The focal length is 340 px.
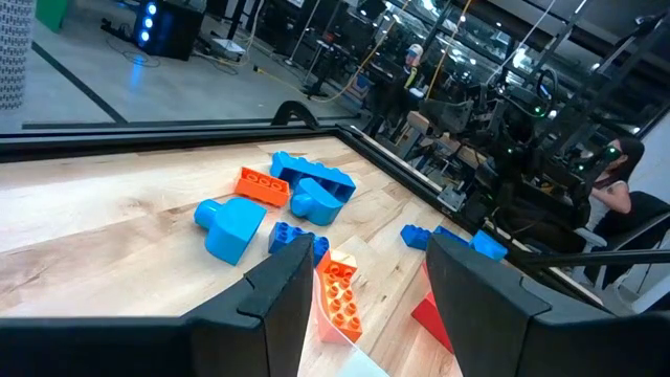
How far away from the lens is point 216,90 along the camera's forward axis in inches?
99.20

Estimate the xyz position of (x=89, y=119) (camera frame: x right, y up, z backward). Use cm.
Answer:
(-120.7, 34.7, -162.9)

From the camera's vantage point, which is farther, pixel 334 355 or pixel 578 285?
pixel 578 285

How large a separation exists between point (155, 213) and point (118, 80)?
2.190 meters

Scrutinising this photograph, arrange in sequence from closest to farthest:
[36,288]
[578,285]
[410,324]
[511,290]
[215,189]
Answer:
1. [511,290]
2. [36,288]
3. [410,324]
4. [215,189]
5. [578,285]

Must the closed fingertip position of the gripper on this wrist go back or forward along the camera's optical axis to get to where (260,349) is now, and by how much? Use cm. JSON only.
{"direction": "back", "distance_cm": 5.2}

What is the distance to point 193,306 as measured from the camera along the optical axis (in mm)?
233

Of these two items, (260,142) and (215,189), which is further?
(260,142)

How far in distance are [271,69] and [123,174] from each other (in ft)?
11.396

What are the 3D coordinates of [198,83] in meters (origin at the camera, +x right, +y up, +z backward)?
(-1.027, 0.794, -2.479)

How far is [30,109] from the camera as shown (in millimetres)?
1507

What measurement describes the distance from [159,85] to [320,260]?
2.300 meters

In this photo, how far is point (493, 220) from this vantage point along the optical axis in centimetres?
64.8

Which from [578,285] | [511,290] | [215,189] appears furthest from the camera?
[578,285]

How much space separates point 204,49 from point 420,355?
3.556m

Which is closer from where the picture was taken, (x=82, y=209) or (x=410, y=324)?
(x=82, y=209)

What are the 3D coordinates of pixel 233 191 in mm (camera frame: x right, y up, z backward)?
(-110, 0, -358)

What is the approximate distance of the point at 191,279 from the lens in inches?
9.78

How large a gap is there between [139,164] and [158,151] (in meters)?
0.037

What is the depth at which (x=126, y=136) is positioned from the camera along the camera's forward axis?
0.333 metres

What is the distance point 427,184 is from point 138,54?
260.3 centimetres

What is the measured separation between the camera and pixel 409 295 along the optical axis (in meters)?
0.353

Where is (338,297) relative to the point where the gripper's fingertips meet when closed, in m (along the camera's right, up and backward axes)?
(-0.010, -0.073, -0.185)

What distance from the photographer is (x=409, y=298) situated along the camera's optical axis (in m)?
0.348

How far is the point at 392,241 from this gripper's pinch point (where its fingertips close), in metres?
0.323

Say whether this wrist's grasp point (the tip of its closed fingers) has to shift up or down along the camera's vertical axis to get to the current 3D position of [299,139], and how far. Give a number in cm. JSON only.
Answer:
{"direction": "up", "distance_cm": 10.2}

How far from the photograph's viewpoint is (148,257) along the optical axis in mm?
246
